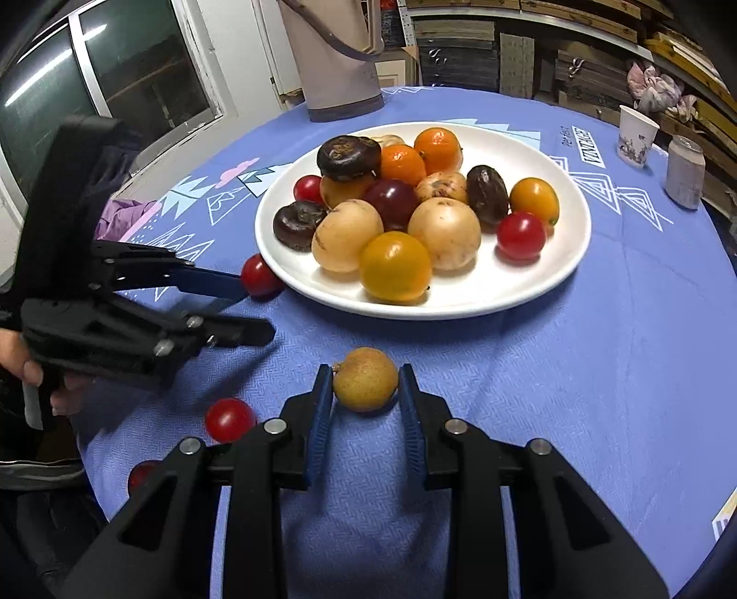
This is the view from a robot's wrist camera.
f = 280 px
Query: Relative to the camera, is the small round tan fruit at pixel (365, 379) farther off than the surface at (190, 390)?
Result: no
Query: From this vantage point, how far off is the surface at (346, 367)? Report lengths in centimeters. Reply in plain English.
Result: Relative to the camera, the surface at (346, 367) sits at a depth of 12.0 cm.
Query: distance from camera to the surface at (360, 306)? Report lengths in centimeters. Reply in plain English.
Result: Along the camera's viewing axis, the surface at (360, 306) is 12.8 cm out.
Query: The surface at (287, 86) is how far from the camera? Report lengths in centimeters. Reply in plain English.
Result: Relative to the camera, the surface at (287, 86) sits at a depth of 122.6 cm.
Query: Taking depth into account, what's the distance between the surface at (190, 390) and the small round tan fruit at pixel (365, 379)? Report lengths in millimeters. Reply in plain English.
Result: Measured in 3D, the distance from the surface at (190, 390) to the small round tan fruit at pixel (365, 379) is 127 mm.
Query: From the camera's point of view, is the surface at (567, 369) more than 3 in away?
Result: yes
